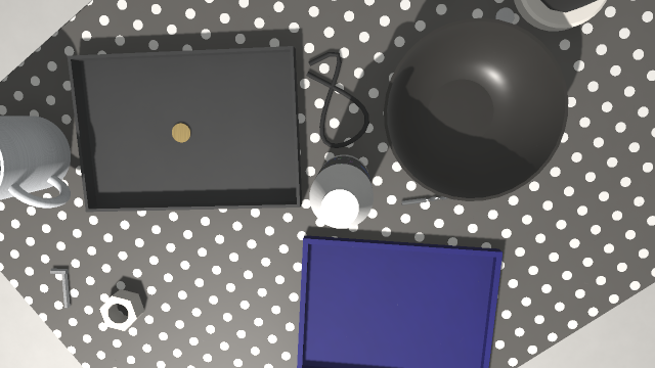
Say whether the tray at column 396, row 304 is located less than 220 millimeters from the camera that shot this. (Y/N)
N.
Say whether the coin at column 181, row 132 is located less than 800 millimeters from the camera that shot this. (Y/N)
Y.
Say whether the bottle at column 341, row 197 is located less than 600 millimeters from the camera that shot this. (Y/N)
Y.
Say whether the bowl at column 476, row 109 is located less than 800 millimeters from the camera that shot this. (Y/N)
Y.
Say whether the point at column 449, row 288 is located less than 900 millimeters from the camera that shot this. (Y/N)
Y.
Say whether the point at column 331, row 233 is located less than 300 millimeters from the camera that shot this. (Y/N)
N.
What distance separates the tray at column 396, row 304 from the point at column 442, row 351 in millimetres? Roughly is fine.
78
